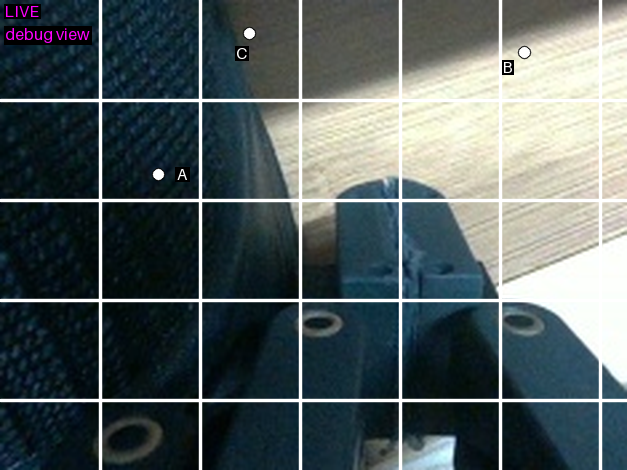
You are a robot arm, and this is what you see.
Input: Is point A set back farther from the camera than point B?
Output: No
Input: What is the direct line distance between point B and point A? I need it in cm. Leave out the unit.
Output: 11.5
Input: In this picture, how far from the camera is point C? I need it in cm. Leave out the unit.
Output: 15.4
